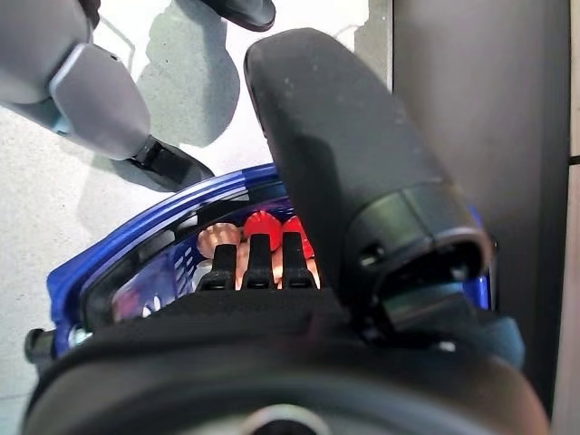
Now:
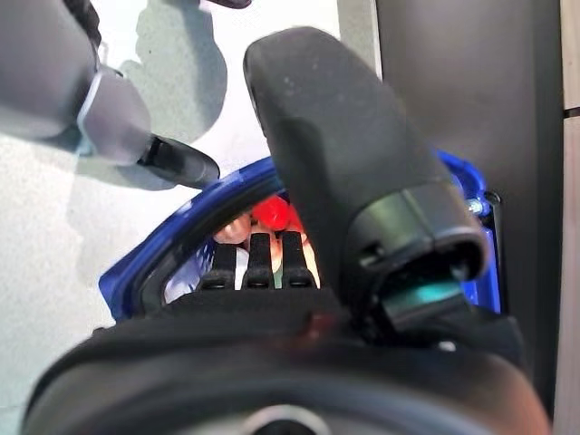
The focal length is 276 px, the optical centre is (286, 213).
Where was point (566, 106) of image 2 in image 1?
[573, 153]
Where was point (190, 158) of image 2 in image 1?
[191, 168]
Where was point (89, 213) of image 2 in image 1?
[80, 210]
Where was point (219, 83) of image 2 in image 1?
[230, 99]
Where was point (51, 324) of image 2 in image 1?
[21, 320]
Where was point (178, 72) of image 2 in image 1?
[192, 83]
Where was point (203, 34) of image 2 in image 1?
[221, 51]
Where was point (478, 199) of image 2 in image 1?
hidden
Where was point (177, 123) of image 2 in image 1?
[182, 132]
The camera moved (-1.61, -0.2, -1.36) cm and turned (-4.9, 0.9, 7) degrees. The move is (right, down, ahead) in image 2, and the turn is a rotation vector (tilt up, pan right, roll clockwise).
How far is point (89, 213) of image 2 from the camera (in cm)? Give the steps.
Match in image 1: (80, 210)
Lens distortion: small
With the camera's turn undone = (80, 210) rotated by (4.9, -0.9, -7) degrees = (73, 212)
Parallax in x = 73 - 89 = -16 px
Pixels from centre = 73 - 286 = -213 px
Depth = (focal length * move right - pixels from centre * move ahead) / parallax = (276 * (-1.61) - (-213) * (-1.36)) / (-16) = (-444.36 - 289.68) / (-16) = -734.04 / (-16) = 45.9 cm
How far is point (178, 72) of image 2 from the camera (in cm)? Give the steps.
Match in image 1: (192, 83)
Lens distortion: small
With the camera's turn undone = (192, 83) rotated by (4.9, -0.9, -7) degrees = (165, 66)
Parallax in x = 165 - 178 = -13 px
Pixels from centre = 165 - 286 = -121 px
Depth = (focal length * move right - pixels from centre * move ahead) / parallax = (276 * (-1.61) - (-121) * (-1.36)) / (-13) = (-444.36 - 164.56) / (-13) = -608.92 / (-13) = 46.8 cm
